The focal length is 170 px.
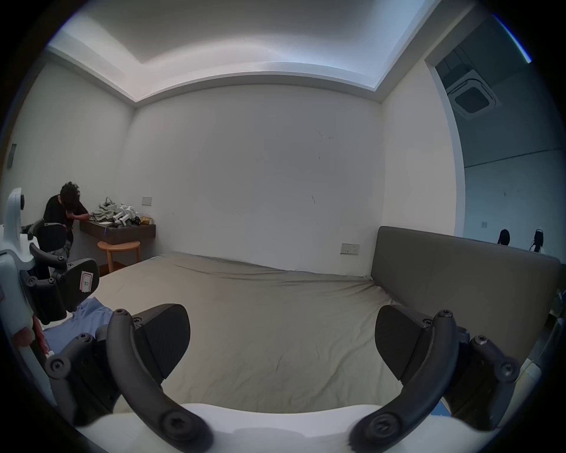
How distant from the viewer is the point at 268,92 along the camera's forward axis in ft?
4.50

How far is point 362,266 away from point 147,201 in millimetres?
2420

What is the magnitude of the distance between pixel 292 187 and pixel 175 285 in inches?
46.76

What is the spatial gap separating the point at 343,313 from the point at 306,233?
0.78 m

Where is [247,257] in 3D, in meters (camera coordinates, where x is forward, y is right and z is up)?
(1.494, -0.324, -0.280)

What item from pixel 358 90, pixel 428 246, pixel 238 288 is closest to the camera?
pixel 428 246

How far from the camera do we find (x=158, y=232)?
1.52m

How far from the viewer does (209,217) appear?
1480 mm

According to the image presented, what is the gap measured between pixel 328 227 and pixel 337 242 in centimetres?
16.6

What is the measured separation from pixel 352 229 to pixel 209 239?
52.79 inches

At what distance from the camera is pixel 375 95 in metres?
1.24

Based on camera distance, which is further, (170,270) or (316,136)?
(316,136)

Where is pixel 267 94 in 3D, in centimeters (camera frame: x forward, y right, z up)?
(137.5, -16.5, 136.4)

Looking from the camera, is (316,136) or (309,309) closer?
(309,309)

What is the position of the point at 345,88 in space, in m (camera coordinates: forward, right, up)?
(1.276, 0.647, 1.439)

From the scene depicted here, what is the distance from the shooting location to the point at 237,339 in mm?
558

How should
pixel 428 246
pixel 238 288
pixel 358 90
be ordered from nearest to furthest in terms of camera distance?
pixel 428 246 → pixel 238 288 → pixel 358 90

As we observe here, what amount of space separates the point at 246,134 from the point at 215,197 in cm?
67.5

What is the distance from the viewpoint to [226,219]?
1475 millimetres

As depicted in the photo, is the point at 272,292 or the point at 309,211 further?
the point at 309,211

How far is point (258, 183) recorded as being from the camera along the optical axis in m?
1.44

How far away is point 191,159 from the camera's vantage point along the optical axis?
1.44 meters

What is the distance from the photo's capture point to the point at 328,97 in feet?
4.45
